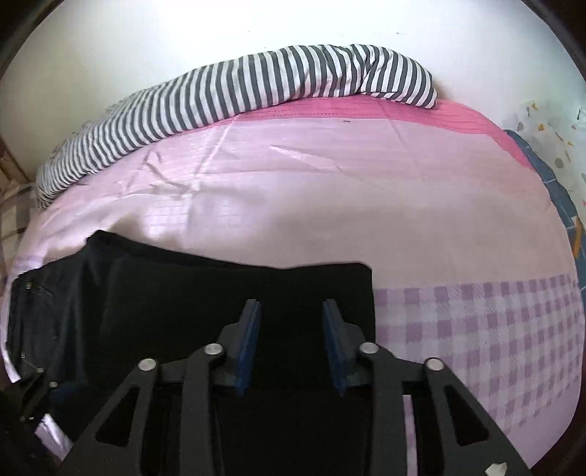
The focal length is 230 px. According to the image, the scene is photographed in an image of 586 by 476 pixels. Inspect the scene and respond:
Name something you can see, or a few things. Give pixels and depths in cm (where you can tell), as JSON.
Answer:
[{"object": "grey-and-white striped blanket", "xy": [256, 88], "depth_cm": 27.2}, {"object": "pants", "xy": [227, 293], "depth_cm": 14.5}, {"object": "patterned white cloth", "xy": [553, 139]}]

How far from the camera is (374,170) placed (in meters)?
0.205

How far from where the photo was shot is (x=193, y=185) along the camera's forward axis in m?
0.228

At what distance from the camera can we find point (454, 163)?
20.3 centimetres

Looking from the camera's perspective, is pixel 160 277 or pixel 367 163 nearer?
pixel 160 277

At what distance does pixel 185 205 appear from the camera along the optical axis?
0.212 m

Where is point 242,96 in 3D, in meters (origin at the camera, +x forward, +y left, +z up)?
(0.279, 0.074, 0.228)

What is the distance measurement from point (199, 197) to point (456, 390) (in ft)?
0.804

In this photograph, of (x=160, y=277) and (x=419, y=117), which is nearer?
(x=160, y=277)

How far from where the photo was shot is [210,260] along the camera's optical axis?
169 mm

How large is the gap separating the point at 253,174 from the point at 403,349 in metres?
0.205

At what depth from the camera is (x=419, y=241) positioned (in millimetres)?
158

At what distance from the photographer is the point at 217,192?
21.4 cm

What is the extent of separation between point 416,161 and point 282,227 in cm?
16.9

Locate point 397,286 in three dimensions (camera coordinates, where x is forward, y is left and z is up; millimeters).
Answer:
(142, -73, -27)

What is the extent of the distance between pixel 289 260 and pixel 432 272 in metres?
0.108

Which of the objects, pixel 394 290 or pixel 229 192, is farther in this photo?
pixel 229 192

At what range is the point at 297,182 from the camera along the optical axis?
0.206 metres
